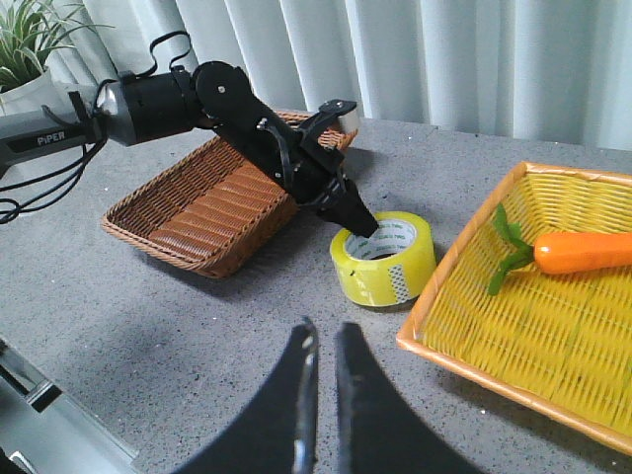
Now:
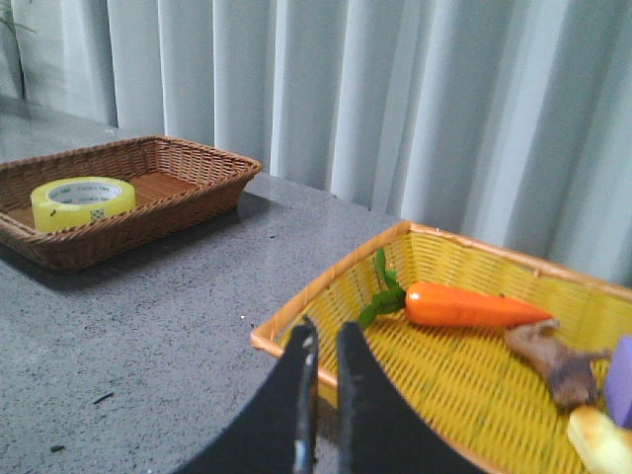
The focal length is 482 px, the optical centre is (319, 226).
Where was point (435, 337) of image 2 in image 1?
[571, 284]
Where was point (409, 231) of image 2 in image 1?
[526, 173]
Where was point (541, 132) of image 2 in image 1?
out of view
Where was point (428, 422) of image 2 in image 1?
[576, 380]
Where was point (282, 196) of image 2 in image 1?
[383, 142]
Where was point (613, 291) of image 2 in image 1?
out of view
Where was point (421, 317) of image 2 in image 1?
[553, 269]
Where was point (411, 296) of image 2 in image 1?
[540, 250]
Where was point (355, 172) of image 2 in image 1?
[452, 96]
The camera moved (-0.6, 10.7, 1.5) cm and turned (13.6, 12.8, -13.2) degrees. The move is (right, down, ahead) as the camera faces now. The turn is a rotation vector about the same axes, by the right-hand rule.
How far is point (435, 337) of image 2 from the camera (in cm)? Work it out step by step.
In image 1: (571, 284)
Lens distortion: small
Without the rotation = (571, 284) rotated by (-13.6, -12.8, 13.2) degrees = (427, 440)
Shift in y = 440 − 337 = 103 px
Pixels from centre = 440 − 226 = 214 px
Depth = (focal length × move down − pixels from centre × move ahead) / shift = (482 × 10.7 − 214 × 1.5) / 103 = (5157.4 − 321) / 103 = 4836.4 / 103 = 47.0 cm
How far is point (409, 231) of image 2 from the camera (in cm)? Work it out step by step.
In image 1: (526, 173)
Lens distortion: small
Without the rotation = (526, 173) rotated by (-13.6, -12.8, 13.2) degrees = (403, 321)
Shift in y = 321 − 231 = 90 px
Pixels from centre = 321 − 226 = 95 px
Depth = (focal length × move down − pixels from centre × move ahead) / shift = (482 × 10.7 − 95 × 1.5) / 90 = (5157.4 − 142.5) / 90 = 5014.9 / 90 = 55.7 cm
